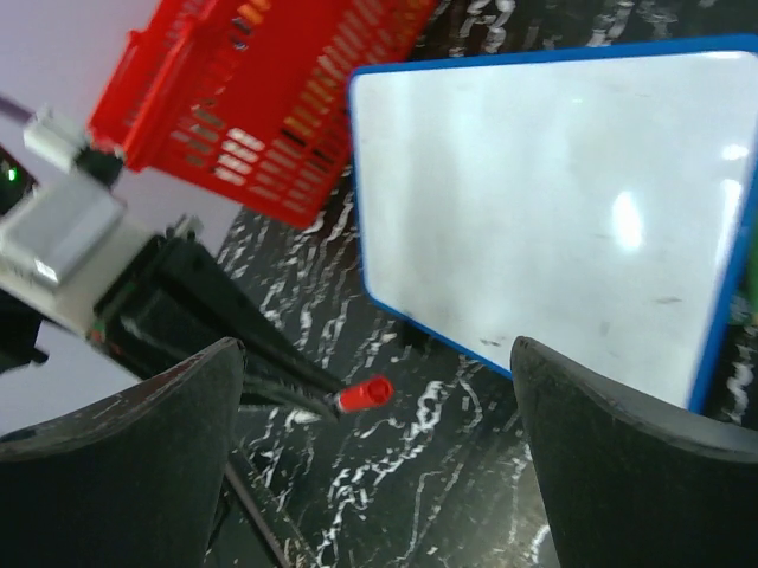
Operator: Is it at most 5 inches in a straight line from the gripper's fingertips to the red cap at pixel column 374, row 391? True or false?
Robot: true
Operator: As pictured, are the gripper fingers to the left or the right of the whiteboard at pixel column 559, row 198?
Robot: left
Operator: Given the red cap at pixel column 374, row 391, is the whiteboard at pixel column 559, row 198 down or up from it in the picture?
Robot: up
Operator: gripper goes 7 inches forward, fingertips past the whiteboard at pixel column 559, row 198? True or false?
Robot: true
